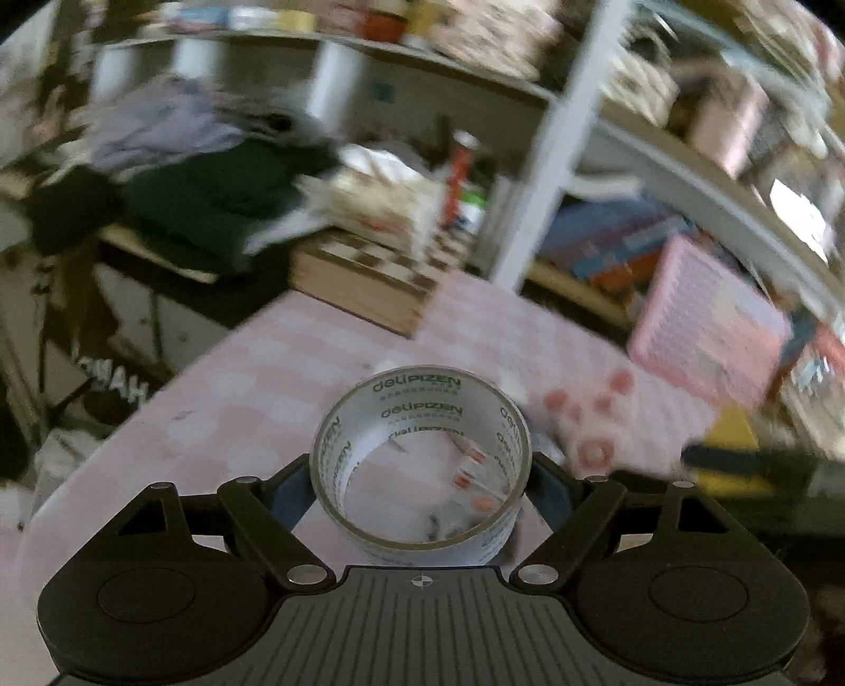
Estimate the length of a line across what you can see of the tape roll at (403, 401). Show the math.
True span ≈ 7.2 cm
Opposite edges: (310, 466), (530, 466)
Apparent span = 530 − 310 = 220 px
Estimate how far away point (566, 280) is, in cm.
60.7
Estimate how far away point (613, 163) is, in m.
0.649
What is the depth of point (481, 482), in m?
0.266
